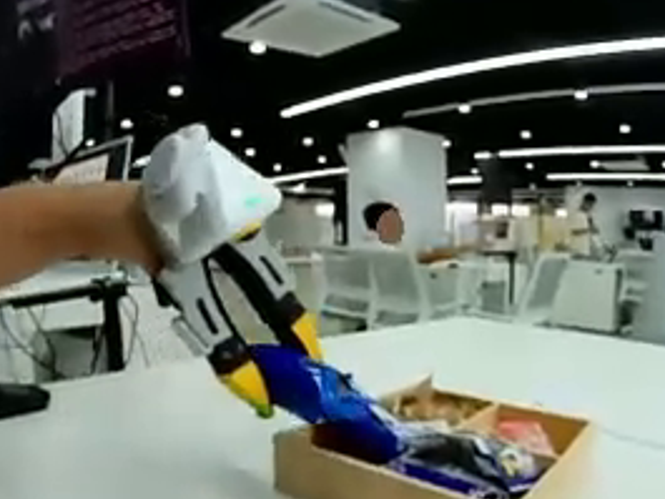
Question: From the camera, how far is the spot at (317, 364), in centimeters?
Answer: 37.0 cm, roughly.

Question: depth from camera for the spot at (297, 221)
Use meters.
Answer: Somewhere near 5.374 m.

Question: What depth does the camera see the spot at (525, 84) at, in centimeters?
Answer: Looks like 496.9 cm.

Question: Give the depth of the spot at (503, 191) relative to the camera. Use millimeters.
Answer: About 4317 mm.

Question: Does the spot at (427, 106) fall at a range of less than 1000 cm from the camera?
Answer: yes

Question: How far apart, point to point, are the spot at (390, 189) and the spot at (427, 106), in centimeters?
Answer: Approximately 102.8 cm.

